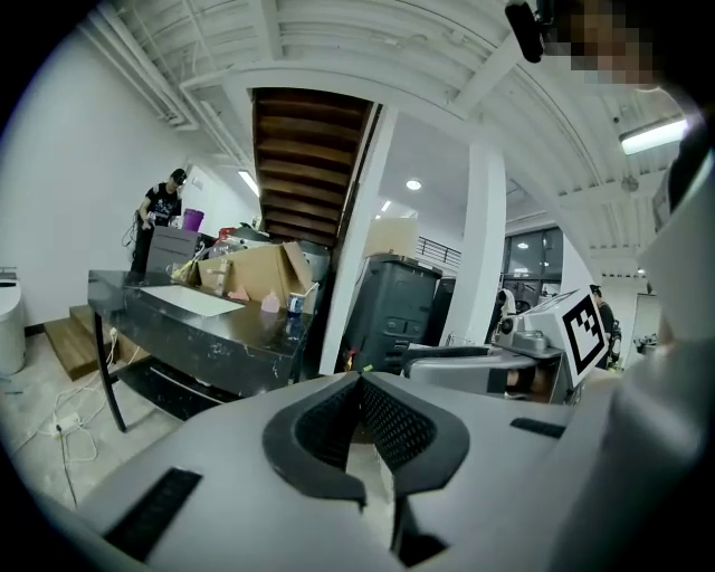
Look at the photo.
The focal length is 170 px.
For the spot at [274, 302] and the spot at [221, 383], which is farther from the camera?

the spot at [274, 302]

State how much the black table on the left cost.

I can't tell the table's price from the photo.

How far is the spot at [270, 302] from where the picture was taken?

around 675 mm

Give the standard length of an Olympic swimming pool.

50 metres

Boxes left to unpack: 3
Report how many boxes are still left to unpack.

There are 3 boxes left to unpack.

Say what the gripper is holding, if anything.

It doesn't appear to be holding anything.

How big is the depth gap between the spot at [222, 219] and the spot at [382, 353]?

around 1773 mm

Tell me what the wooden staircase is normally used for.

It is used for walking up and down between floors.

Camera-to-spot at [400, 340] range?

around 1182 mm

